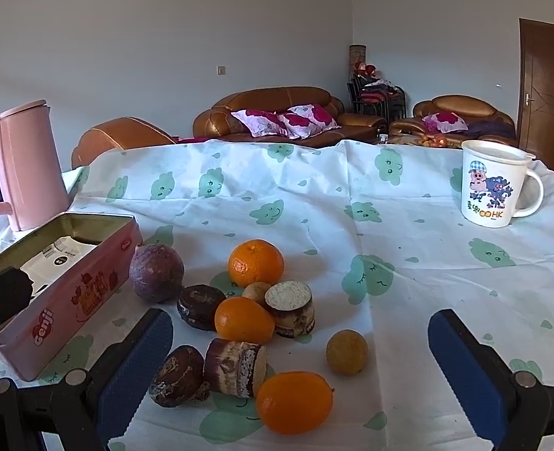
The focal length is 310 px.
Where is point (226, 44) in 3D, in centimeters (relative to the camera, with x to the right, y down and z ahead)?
(-54.7, -184.8, 275.2)

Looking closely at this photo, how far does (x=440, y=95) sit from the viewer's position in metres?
3.551

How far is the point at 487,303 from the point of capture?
209 millimetres

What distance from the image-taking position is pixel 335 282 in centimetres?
26.0

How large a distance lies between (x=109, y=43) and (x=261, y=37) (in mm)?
1731

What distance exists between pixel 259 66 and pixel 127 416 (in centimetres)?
356.6

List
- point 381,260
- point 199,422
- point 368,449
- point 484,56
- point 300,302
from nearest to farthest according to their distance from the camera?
point 368,449, point 199,422, point 300,302, point 381,260, point 484,56

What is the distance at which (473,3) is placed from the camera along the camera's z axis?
8.796 ft

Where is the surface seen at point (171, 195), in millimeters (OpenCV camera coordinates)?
(-174, -49, 485)

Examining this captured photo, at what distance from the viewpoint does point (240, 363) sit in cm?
15.5

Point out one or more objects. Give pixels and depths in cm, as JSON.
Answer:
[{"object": "open tin", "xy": [45, 319], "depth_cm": 18.2}]

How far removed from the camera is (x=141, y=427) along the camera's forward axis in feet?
0.462

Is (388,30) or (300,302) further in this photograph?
(388,30)

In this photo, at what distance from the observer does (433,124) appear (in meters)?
3.032

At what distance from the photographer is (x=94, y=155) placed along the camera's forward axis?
143.9 cm

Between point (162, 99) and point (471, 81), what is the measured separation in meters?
3.754

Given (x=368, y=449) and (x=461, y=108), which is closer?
(x=368, y=449)

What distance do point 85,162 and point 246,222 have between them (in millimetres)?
1606
